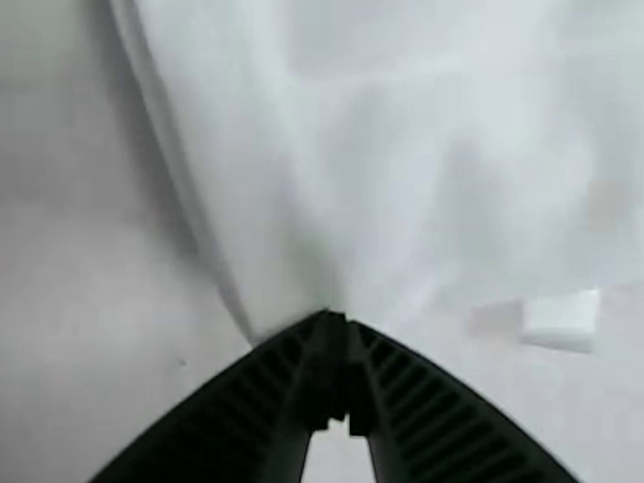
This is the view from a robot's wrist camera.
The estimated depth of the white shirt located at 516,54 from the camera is 5.1 inches.
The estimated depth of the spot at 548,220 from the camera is 5.5 inches.
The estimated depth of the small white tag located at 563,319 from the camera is 5.9 inches.
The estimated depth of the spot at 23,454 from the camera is 6.8 inches.
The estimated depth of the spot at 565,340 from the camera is 6.0 inches.
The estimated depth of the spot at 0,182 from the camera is 5.7 inches.
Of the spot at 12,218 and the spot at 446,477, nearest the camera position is the spot at 446,477.
